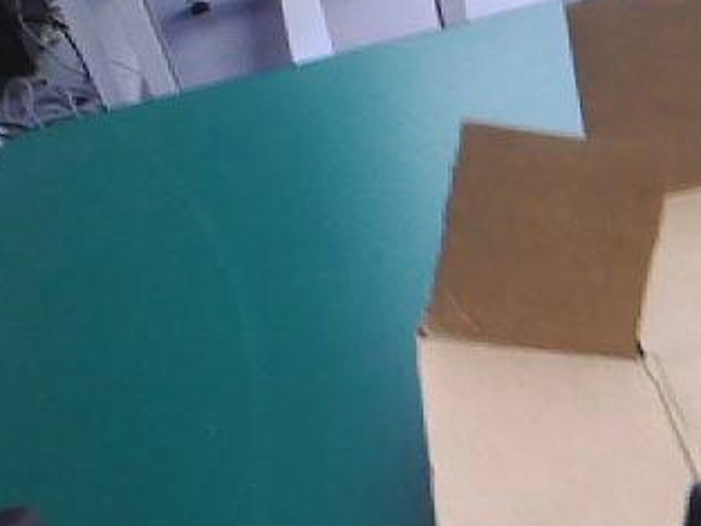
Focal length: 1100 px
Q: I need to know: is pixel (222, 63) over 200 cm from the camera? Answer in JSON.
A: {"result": true}
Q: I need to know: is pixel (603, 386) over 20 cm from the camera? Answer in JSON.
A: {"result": true}
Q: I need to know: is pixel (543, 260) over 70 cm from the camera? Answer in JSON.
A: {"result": false}
